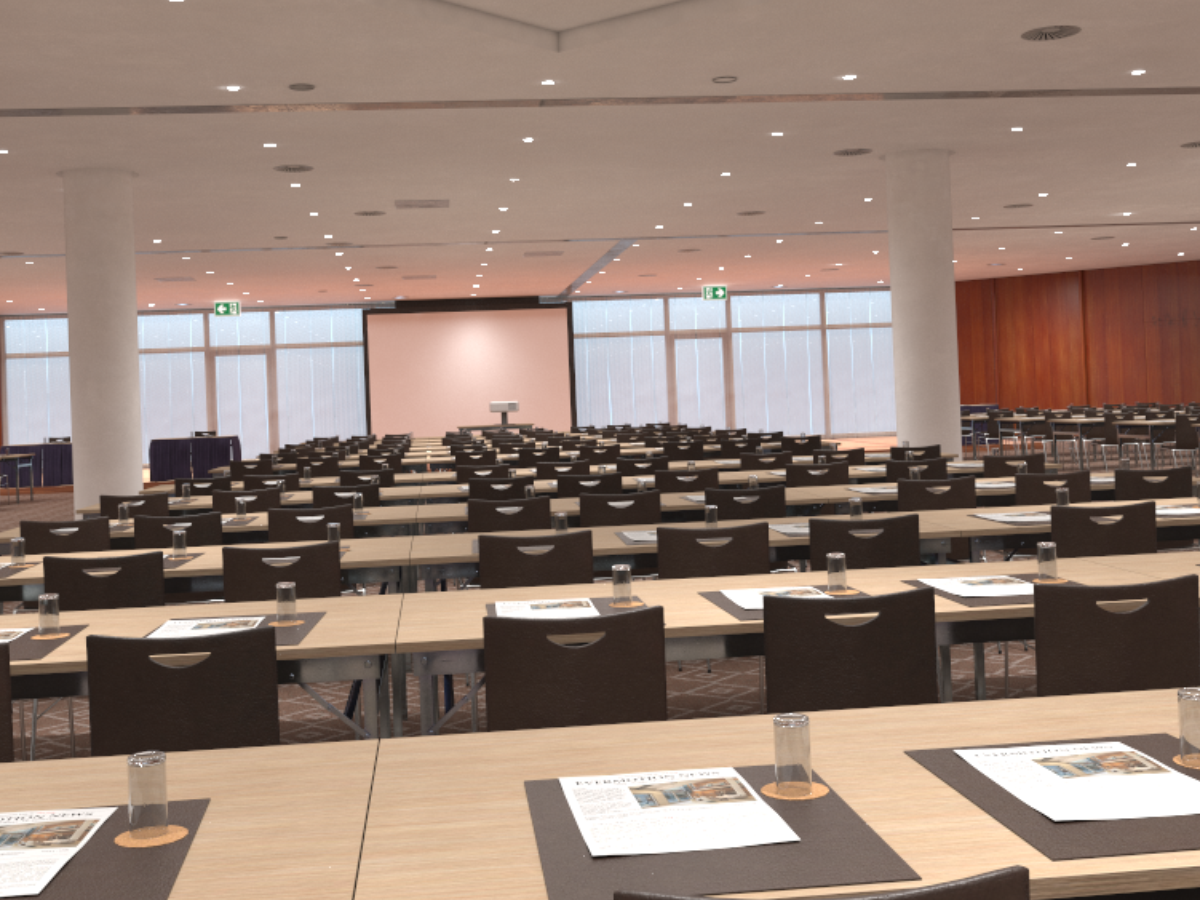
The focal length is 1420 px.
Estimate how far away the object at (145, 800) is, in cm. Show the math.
Opposite edges: (146, 751), (148, 837)
Physical size ~ 12.6 cm
Size in the image = sqrt((148 - 146)**2 + (837 - 751)**2) = 86 px
Distance = focal length * physical size / size in the image = 1420 * 12.6 / 86 = 208.0 cm
